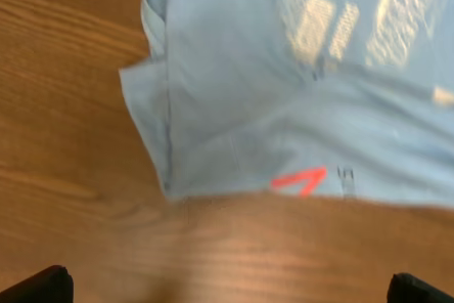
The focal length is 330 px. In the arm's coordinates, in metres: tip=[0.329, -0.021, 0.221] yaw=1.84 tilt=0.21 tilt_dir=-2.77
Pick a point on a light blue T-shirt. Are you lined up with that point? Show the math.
Light blue T-shirt: at (365, 90)
Going straight down, the gripper lands at: (236, 144)
Gap right in the picture ~ 0.116 m
Gap up in the picture ~ 0.051 m
Picture right, in the arm's axes = (cos(yaw), sin(yaw)) = (cos(1.84), sin(1.84)) = (-0.266, 0.964)
Picture up, in the arm's axes = (-sin(yaw), cos(yaw)) = (-0.964, -0.266)
Move = gap right * picture right + gap up * picture up = 0.116 * (-0.266, 0.964) + 0.051 * (-0.964, -0.266) = (-0.080, 0.098) m
Goal = tip + move = (0.329, -0.021) + (-0.080, 0.098) = (0.249, 0.077) m
Length of the move = sqrt((-0.080)**2 + 0.098**2) = 0.127 m
Lined up (within 0.02 m)? 0.127 >= 0.02, so no
